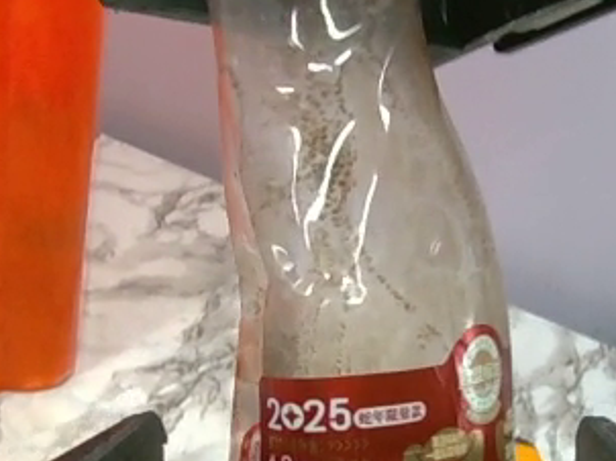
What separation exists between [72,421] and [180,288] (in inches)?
6.92

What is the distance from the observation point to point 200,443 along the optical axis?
0.522 metres

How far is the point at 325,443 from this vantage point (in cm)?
10.8

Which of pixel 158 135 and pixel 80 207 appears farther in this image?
pixel 158 135

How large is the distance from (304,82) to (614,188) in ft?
2.131

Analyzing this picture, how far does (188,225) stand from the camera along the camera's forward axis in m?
0.763

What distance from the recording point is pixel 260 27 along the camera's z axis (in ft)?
0.411

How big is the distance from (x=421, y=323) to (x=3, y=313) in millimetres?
434

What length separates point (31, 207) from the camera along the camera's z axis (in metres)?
0.467

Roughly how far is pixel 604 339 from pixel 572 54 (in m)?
0.277

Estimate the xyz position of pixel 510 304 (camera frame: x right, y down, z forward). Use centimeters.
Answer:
(20.5, 7.5, 79.0)

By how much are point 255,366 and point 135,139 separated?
0.828 m

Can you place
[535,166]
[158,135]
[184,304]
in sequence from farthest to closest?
[158,135] > [535,166] > [184,304]

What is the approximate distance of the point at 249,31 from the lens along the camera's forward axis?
0.126 m

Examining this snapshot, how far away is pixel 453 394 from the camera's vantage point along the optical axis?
11.1 centimetres

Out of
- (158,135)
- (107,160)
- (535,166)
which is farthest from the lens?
(158,135)

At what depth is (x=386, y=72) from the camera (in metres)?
0.123

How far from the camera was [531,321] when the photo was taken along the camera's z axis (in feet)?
2.413

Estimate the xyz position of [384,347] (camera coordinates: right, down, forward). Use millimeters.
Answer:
(11, 17, 112)

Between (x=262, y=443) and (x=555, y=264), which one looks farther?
(x=555, y=264)

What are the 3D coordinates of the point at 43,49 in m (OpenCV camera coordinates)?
(-0.127, -0.086, 0.420)

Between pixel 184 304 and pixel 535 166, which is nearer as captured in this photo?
pixel 184 304
